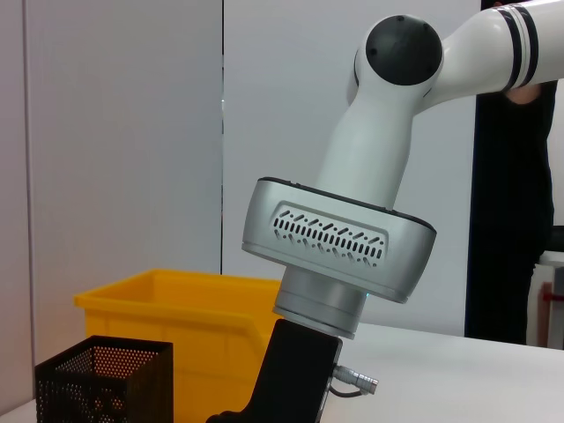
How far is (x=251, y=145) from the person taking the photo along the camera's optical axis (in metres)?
0.897

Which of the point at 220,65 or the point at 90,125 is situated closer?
the point at 90,125

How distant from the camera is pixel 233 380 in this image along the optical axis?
1.548ft

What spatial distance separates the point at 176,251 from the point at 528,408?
496mm

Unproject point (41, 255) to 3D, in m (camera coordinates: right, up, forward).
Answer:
(-0.244, -0.043, 0.565)

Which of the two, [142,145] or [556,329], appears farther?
[556,329]

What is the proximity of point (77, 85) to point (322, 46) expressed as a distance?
401mm

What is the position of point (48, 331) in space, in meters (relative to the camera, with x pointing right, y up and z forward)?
(-0.243, -0.126, 0.579)

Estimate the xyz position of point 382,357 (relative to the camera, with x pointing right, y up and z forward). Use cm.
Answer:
(13.8, -18.6, 70.1)

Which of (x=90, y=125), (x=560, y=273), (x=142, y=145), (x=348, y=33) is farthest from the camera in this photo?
(x=560, y=273)

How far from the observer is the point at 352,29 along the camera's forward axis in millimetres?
830

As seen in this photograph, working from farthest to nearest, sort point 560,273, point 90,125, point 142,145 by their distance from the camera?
1. point 560,273
2. point 142,145
3. point 90,125

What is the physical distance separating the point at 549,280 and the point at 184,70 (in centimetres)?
231.7

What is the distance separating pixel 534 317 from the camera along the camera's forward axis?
8.106ft

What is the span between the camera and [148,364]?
37.6 centimetres

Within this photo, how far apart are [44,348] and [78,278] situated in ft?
0.275

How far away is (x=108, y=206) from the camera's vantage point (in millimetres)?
657

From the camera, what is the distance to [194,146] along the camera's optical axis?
32.71 inches

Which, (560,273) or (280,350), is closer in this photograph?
(280,350)

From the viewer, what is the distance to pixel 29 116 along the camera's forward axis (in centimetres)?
54.2

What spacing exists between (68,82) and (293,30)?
39.9cm

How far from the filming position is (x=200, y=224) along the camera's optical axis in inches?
33.90

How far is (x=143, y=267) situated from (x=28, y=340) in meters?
0.195
